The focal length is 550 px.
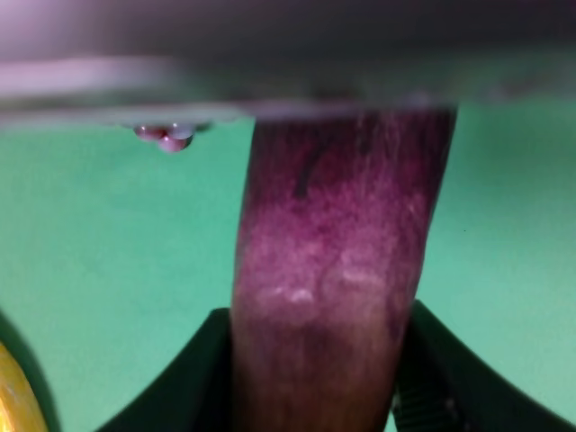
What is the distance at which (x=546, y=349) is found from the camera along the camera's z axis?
12.00 inches

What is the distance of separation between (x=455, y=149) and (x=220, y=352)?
26.2cm

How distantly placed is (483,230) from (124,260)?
8.74 inches

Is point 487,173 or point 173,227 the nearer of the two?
point 487,173

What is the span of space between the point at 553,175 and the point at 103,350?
11.45 inches

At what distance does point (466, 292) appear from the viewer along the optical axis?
12.41 inches

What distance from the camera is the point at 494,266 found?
314 millimetres

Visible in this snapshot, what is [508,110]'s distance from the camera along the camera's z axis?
32.1 cm

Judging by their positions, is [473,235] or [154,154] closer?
[473,235]

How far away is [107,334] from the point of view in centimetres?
35.1

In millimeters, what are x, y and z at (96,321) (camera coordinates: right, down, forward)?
(-122, 69, 353)

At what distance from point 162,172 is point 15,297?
0.128 meters

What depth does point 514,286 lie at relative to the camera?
31.1cm

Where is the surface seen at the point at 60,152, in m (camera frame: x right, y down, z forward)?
(-0.153, -0.041, 0.372)

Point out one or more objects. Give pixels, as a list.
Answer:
- eggplant (337, 271)

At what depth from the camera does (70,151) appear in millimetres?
371

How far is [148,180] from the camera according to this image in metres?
0.358
